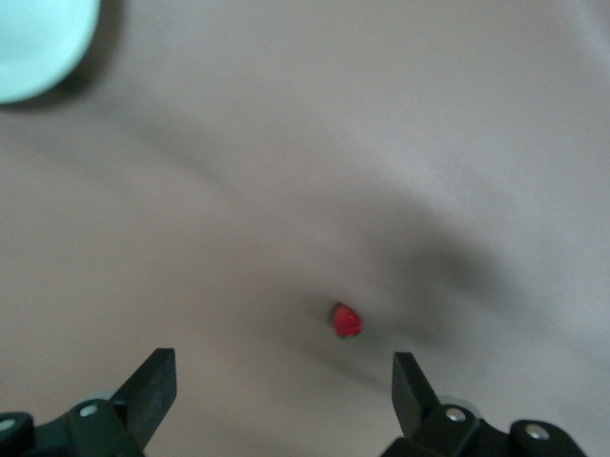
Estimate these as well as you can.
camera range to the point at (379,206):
37.3 cm
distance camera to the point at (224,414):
43.9 cm
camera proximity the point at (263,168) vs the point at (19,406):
the point at (263,168)
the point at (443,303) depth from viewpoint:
41.9 cm
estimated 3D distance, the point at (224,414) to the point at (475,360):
31.1 cm
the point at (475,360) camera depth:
45.1 cm
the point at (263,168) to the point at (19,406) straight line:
38.0 cm
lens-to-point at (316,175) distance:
35.6 cm
